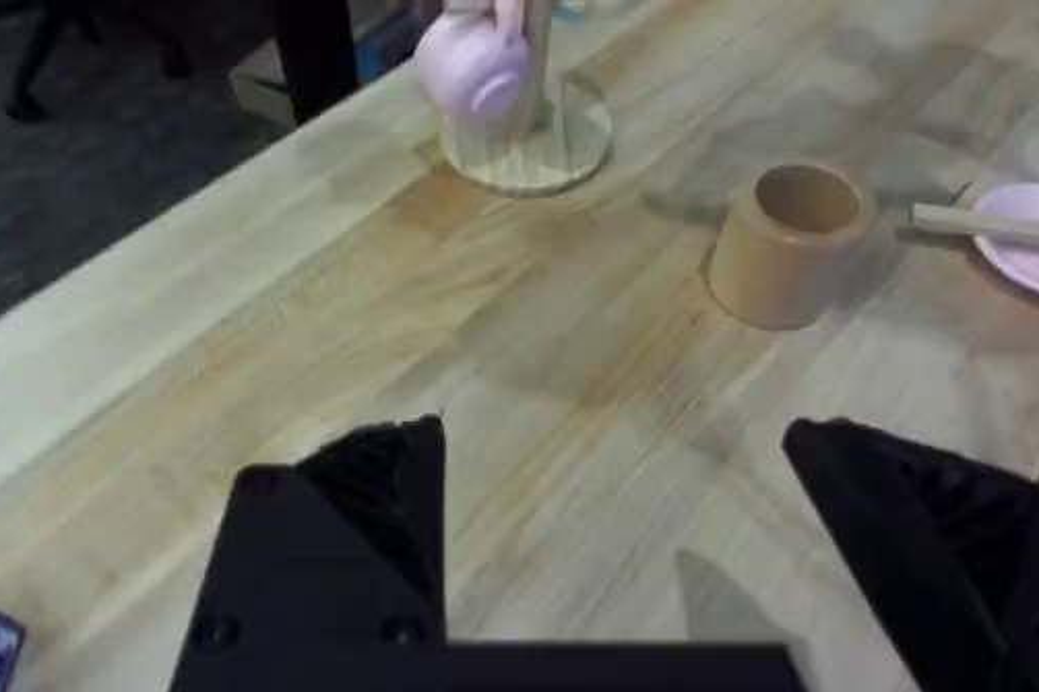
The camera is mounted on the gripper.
**Measure the width of the cup from the image. (in centimetres) Tell me briefly.**
5.6 centimeters, roughly.

**What's the distance to the cup from the camera position? (in centimetres) Answer in a sentence.**
That's 33.4 centimeters.

